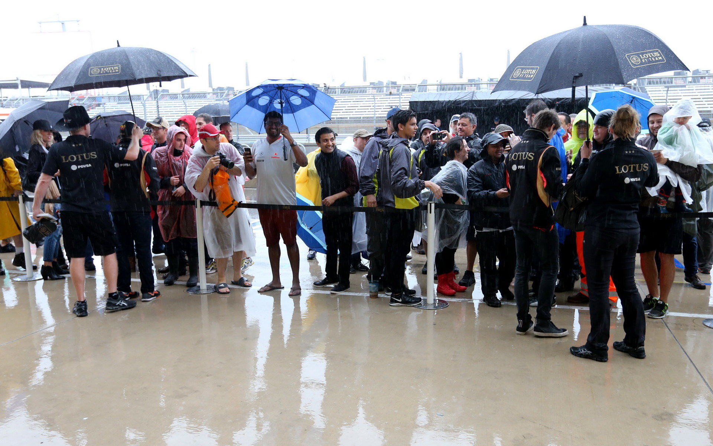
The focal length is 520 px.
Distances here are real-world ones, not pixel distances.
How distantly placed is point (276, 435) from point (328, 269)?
3052 millimetres

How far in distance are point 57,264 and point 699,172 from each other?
7053 millimetres

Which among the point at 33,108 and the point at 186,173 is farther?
the point at 33,108

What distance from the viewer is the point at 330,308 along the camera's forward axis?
5129 mm

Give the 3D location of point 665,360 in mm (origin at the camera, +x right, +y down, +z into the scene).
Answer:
(2261, 1003, 3830)

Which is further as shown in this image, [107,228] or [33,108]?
[33,108]

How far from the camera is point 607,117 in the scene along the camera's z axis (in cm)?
426

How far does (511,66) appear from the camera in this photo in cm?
500

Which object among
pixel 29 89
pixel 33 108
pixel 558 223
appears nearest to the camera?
pixel 558 223

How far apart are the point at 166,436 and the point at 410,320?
240 centimetres

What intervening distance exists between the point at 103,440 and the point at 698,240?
19.6 feet

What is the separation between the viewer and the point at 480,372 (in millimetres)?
3678

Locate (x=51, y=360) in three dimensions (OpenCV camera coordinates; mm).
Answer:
(-2355, 1059, 4043)

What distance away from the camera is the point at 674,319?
467 cm

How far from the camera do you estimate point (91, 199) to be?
16.1 ft

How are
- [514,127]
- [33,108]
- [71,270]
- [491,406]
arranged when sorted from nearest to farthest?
[491,406] < [71,270] < [33,108] < [514,127]

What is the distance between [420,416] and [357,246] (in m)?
3.17

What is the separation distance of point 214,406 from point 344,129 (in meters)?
20.5

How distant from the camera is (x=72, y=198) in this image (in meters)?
4.87

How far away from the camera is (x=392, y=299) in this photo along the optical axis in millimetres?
5191

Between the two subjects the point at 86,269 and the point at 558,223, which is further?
the point at 86,269

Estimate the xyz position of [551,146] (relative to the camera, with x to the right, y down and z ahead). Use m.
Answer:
(1.49, -0.58, 4.00)

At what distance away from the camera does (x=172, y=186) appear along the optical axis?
19.5ft
